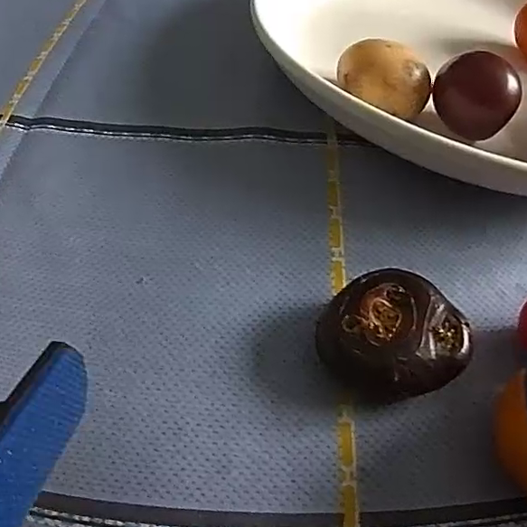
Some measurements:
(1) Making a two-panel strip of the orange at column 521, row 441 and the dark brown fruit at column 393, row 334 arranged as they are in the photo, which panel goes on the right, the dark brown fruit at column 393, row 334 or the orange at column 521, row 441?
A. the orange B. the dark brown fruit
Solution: A
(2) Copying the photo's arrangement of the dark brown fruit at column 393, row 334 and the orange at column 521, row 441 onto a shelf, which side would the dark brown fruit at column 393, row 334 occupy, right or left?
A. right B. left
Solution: B
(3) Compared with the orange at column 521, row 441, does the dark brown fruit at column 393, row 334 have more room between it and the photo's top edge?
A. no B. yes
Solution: A
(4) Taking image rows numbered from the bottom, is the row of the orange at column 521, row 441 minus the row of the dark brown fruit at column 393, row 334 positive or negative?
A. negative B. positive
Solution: A
